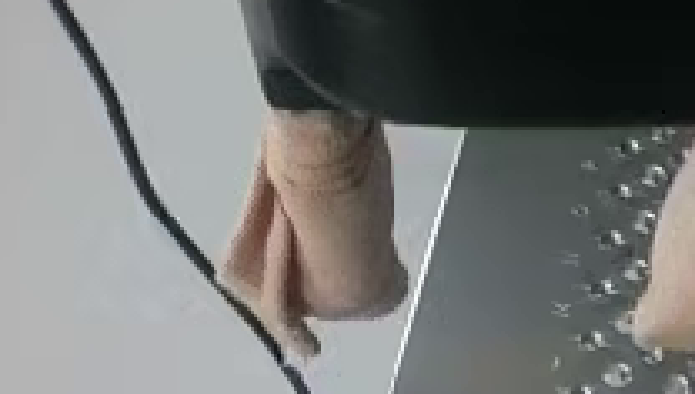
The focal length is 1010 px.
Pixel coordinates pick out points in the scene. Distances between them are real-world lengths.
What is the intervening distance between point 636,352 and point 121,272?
34.67 inches

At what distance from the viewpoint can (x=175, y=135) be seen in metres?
1.20

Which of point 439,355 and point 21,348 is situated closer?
point 439,355

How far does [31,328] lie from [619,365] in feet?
2.96

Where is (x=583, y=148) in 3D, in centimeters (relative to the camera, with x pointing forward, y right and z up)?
(37.5, 8.8, 1.8)

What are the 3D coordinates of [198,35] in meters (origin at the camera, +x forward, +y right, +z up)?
(1.268, -0.178, 0.196)

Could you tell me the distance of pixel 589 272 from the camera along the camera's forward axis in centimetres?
35.1

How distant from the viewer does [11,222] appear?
118.8 centimetres

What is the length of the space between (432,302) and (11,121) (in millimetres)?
1000

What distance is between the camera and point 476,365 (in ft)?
1.11

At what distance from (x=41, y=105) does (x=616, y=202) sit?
1010 mm

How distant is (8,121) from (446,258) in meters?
0.99

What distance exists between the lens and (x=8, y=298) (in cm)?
114.4

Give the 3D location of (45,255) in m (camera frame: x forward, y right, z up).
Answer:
(1.164, -0.328, -0.065)

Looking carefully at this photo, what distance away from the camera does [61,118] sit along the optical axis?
4.090 ft

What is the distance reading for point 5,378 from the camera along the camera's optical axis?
1102 mm

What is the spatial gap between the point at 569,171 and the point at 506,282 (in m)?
0.05

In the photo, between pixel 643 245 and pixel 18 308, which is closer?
pixel 643 245

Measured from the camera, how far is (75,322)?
1124 millimetres

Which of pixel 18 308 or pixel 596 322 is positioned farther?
pixel 18 308

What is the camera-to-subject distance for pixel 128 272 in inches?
45.09
